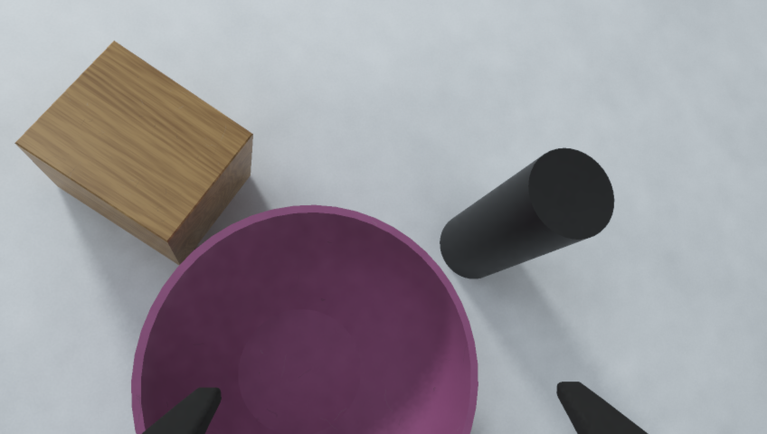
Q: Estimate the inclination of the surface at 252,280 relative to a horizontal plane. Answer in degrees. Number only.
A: 44
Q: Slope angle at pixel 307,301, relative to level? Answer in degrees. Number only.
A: 35
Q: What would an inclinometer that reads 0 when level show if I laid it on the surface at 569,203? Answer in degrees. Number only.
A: 0
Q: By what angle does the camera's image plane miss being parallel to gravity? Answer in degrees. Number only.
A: 70
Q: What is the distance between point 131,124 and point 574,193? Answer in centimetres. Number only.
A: 15.5
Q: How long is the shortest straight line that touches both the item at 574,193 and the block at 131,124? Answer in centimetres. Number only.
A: 9.2
